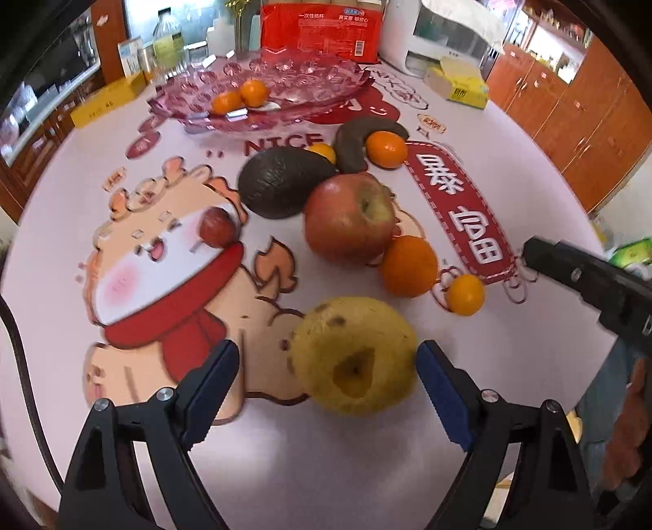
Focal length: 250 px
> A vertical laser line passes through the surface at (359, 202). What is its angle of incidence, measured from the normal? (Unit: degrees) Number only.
24
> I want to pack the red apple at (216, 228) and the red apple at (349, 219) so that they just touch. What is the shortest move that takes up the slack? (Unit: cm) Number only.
5.5
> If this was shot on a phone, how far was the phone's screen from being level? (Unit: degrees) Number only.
28
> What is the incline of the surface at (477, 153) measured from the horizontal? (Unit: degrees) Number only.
0
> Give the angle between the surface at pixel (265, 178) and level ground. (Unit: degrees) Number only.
31
